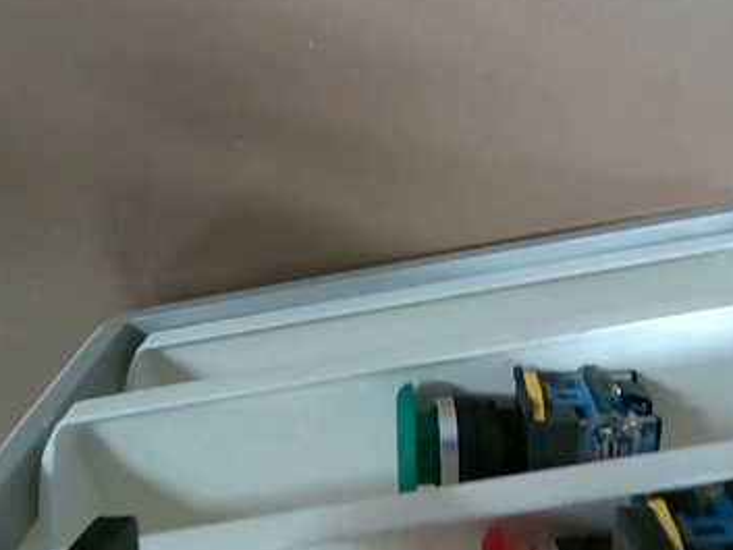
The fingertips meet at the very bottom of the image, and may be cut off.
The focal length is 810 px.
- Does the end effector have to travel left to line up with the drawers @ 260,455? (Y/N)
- Y
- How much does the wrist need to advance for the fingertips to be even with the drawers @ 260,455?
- 9.3 centimeters
